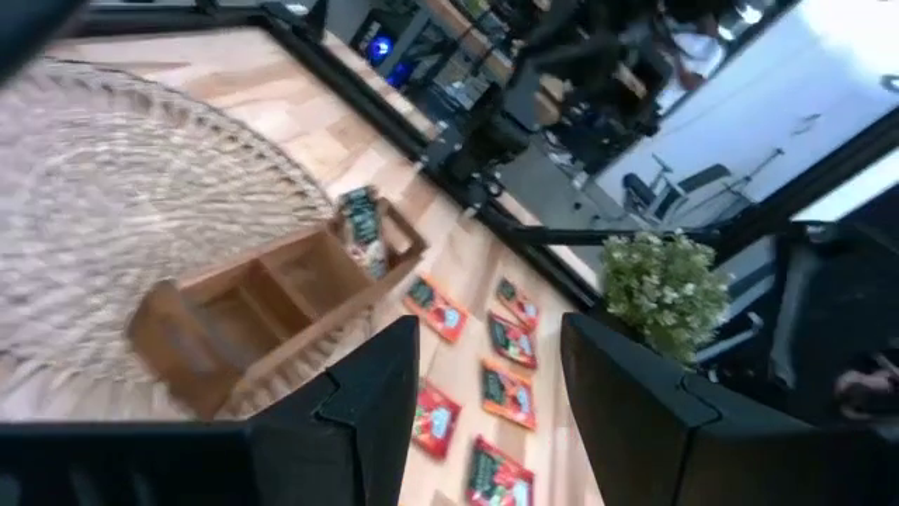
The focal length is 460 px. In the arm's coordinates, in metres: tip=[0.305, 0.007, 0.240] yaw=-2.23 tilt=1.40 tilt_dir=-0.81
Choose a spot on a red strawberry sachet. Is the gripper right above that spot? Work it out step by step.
Red strawberry sachet: pixel (500, 479)
Spot straight below the gripper: below the picture
Offset right in the picture ≈ 0.232 m
Offset up in the picture ≈ 0.153 m
Picture right, in the arm's axes = (cos(yaw), sin(yaw)) = (cos(-2.23), sin(-2.23)) = (-0.612, -0.790)
Picture up, in the arm's axes = (-sin(yaw), cos(yaw)) = (0.790, -0.612)
Move = offset right × picture right + offset up × picture up = 0.232 × (-0.612, -0.790) + 0.153 × (0.790, -0.612) = (-0.021, -0.277) m
Goal = tip + move = (0.305, 0.007) + (-0.021, -0.277) = (0.284, -0.270) m
Length of the move = √((-0.021)² + (-0.277)²) = 0.278 m
Lined up (within 0.02 m)? 0.278 ≥ 0.02, so no
